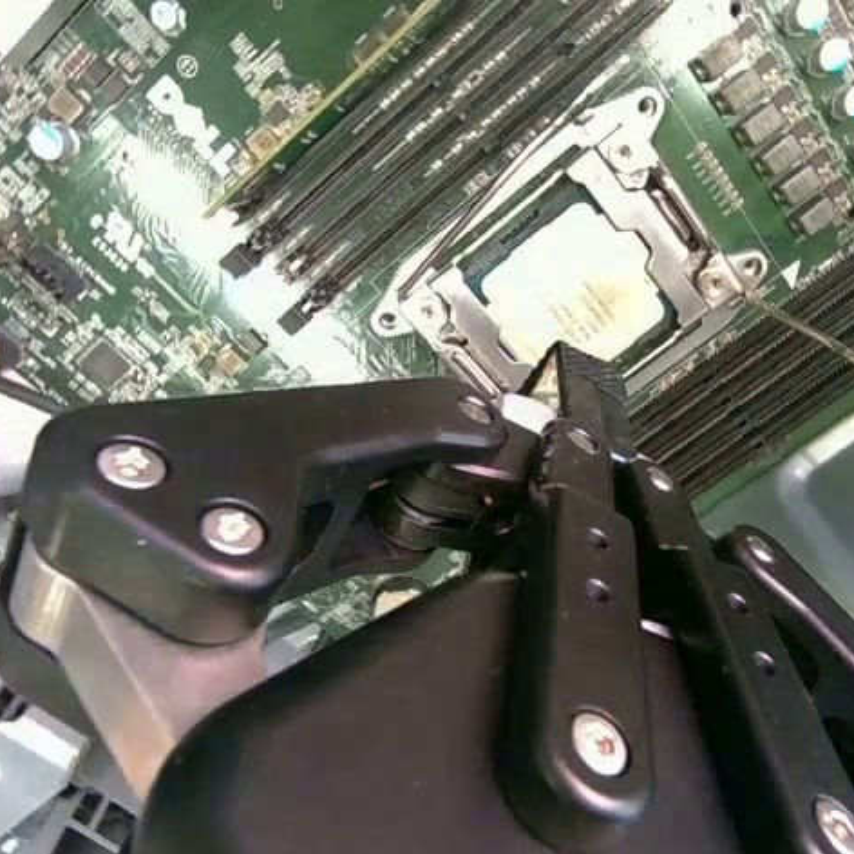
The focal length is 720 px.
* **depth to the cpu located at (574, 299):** 0.208 meters
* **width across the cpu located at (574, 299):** 0.048 meters
